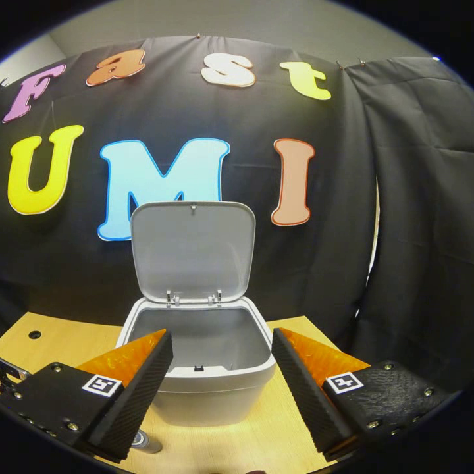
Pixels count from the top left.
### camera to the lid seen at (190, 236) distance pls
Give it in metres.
0.304

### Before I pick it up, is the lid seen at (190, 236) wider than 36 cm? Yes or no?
No.

